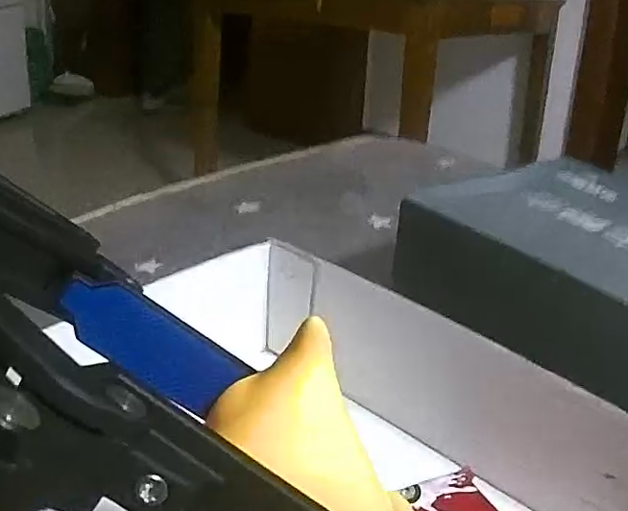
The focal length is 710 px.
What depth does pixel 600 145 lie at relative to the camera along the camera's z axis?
7.337ft

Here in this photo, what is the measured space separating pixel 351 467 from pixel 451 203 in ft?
0.971

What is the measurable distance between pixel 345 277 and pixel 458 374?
0.238ft

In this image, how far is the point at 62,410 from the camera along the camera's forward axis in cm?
9.5

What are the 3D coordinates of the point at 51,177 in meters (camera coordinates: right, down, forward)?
(-1.010, -0.335, 2.636)

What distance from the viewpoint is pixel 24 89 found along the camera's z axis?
345.7 centimetres

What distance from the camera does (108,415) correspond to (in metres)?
0.097

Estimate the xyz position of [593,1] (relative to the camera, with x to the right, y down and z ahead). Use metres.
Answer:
(0.842, -0.828, 2.006)

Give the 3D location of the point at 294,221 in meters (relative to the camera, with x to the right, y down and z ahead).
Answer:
(-0.016, -0.027, 0.568)

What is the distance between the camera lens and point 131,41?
3.636 metres

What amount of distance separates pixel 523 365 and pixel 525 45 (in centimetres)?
214.1

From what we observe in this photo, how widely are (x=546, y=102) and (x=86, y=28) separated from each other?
257.3 centimetres

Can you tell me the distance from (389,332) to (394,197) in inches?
12.68

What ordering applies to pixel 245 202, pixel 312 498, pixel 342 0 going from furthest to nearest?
pixel 342 0 → pixel 245 202 → pixel 312 498

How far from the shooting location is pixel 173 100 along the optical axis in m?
3.618

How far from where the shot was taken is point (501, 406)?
0.929ft

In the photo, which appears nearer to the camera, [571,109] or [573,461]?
[573,461]

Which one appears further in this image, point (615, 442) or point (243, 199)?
point (243, 199)

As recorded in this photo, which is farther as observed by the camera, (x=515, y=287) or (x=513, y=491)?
(x=515, y=287)

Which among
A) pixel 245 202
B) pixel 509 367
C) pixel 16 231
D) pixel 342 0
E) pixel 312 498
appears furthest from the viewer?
pixel 342 0

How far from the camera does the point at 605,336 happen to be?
0.321 meters

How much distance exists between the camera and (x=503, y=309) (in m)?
0.361

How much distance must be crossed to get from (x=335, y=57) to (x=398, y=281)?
2.446 metres
